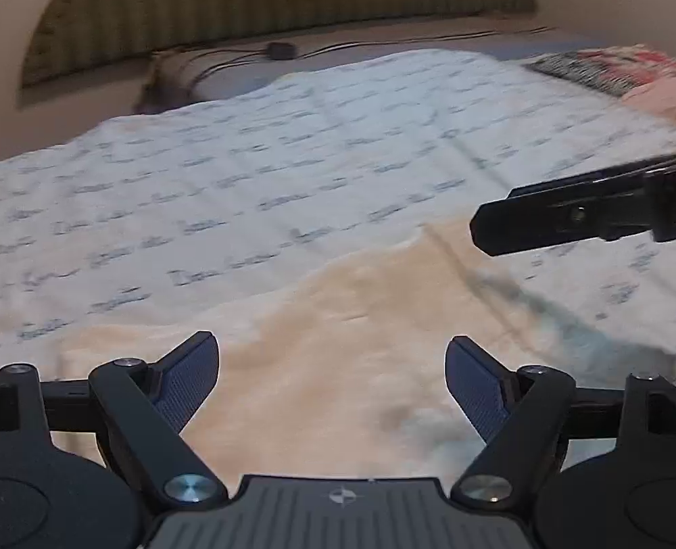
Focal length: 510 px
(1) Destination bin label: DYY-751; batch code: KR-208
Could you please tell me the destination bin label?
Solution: DYY-751
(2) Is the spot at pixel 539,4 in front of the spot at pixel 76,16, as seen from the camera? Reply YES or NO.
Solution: NO
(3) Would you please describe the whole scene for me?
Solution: A gripper is positioned over a bed-like surface covered with a white sheet printed with rows of blue markings. A cream-coloured cloth lies spread out in front of the gripper, and a dark mechanical part reaches in from the right. Dark cables and a ribbed olive-coloured surface can be seen in the background.
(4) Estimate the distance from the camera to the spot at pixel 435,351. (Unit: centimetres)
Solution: About 26 cm
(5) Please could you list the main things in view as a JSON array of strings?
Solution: ["black gripper", "cream cloth", "white sheet with blue print", "dark mechanical part", "dark cables", "patterned fabric", "ribbed olive surface"]
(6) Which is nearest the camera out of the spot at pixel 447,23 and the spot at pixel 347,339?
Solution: The spot at pixel 347,339
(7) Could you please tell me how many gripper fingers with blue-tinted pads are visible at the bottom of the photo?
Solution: There are two gripper fingers with blue-tinted pads.
